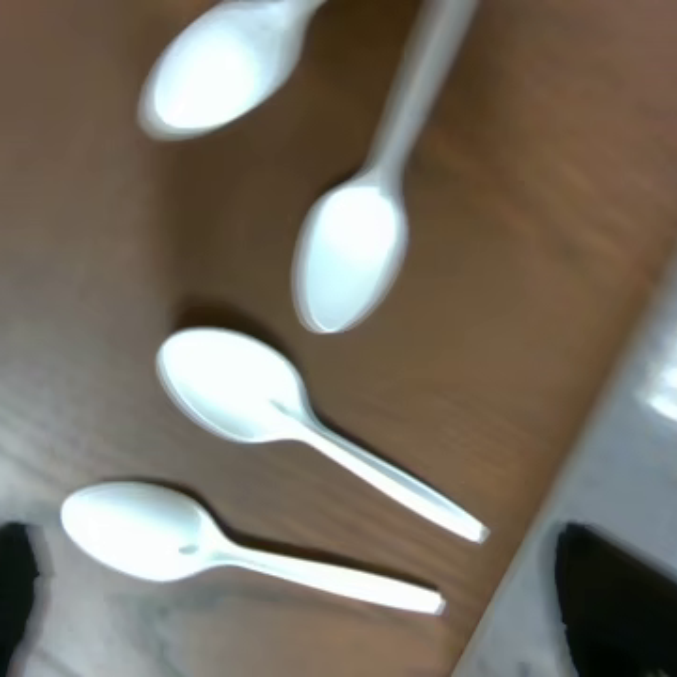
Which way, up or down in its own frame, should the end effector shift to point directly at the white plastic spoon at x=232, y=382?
down
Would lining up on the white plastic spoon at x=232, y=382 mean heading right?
no
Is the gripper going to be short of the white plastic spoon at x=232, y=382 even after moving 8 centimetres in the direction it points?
yes
